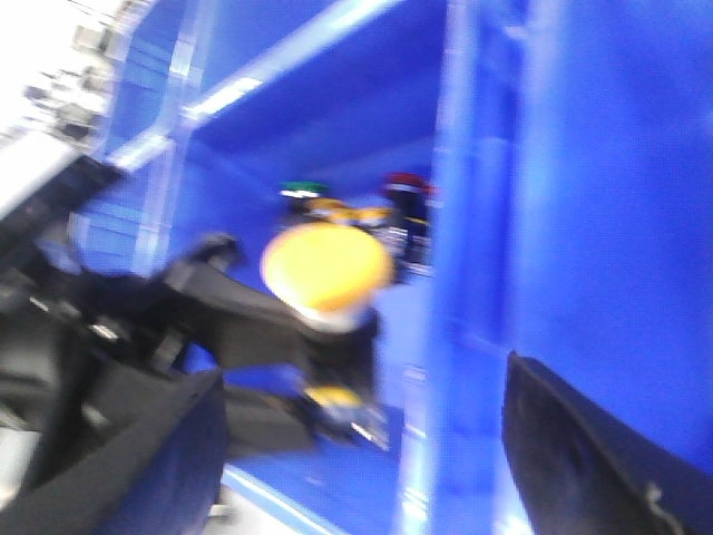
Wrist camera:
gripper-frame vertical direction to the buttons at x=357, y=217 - down
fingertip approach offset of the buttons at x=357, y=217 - 42.8 cm
